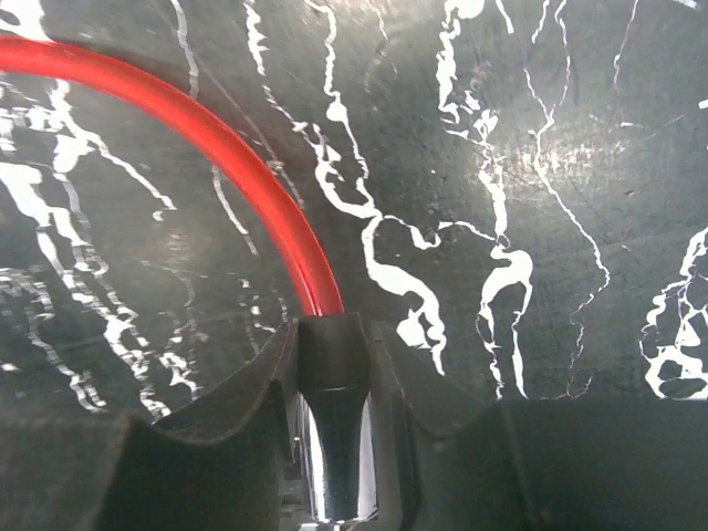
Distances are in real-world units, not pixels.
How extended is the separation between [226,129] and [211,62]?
0.097 ft

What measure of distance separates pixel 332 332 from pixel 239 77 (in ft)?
0.34

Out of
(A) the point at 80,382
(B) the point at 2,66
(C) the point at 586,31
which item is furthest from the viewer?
(A) the point at 80,382

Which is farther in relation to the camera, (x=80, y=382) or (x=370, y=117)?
(x=80, y=382)

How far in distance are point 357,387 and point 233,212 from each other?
3.82 inches

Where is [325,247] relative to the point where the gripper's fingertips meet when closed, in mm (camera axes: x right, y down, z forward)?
(-1, -27, 49)

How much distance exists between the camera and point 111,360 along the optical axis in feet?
0.77

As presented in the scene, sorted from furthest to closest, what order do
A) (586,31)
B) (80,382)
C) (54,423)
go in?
(80,382)
(586,31)
(54,423)

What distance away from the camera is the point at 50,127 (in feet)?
0.62

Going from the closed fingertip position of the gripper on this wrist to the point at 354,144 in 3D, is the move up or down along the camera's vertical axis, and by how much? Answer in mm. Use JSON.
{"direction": "up", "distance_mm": 64}

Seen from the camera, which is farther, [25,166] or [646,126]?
[25,166]

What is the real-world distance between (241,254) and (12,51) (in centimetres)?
11.3

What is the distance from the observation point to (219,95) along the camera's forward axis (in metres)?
0.18

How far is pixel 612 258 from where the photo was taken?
186 millimetres

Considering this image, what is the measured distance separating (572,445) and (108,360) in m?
0.25

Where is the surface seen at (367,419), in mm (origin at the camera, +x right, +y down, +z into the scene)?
(4, 46, 141)

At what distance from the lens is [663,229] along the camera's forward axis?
179 millimetres

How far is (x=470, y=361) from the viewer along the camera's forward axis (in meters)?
0.21

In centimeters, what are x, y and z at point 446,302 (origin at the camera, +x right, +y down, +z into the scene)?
(3.8, 1.6, 20.1)

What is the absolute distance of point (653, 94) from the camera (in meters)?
0.16

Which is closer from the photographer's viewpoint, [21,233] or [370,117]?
[370,117]

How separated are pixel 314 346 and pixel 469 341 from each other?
9.6 centimetres

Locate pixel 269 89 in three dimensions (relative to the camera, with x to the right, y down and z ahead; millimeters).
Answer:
(-31, -64, 175)

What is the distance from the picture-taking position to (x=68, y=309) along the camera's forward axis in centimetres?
22.6

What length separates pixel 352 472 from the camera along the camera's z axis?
5.61 inches

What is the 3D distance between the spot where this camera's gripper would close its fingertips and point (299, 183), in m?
0.07

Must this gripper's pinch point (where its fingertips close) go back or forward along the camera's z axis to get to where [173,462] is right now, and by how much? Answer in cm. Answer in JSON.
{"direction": "back", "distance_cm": 10.4}
